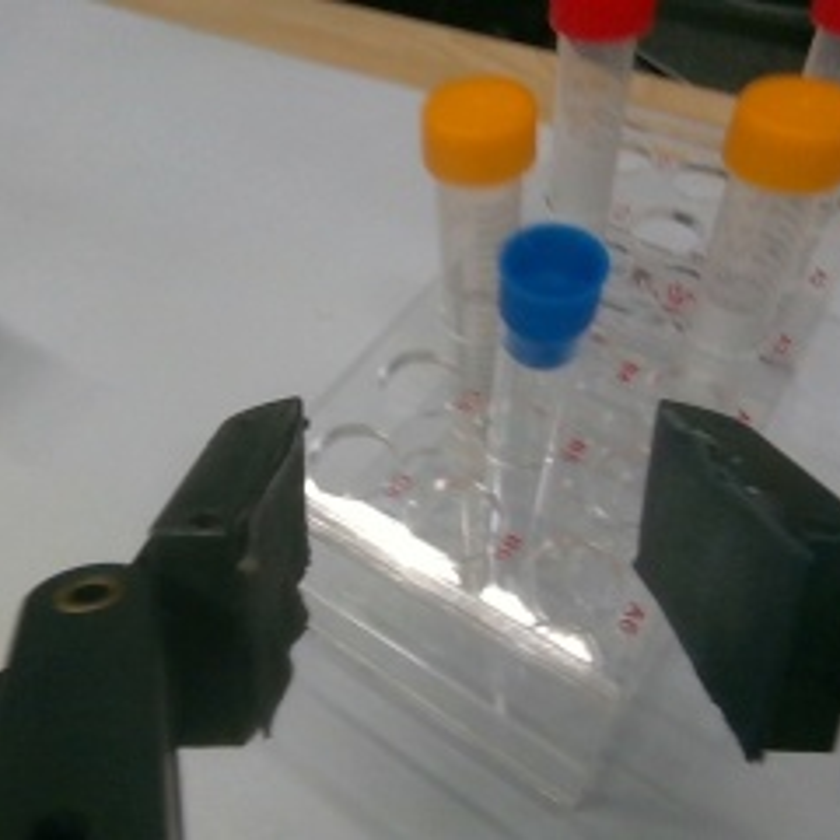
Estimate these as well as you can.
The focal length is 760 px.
Planning a pinch grasp: is the blue cap narrower than the 2.7 centimetres finger gap?
Answer: yes
The length of the blue cap is what? Give it in cm. Round it. Tell me briefly.
Answer: Roughly 2 centimetres.
What's the camera's distance to the blue cap? Give it in cm. Round it. Tell me briefly.
Answer: Estimated at 11 centimetres.
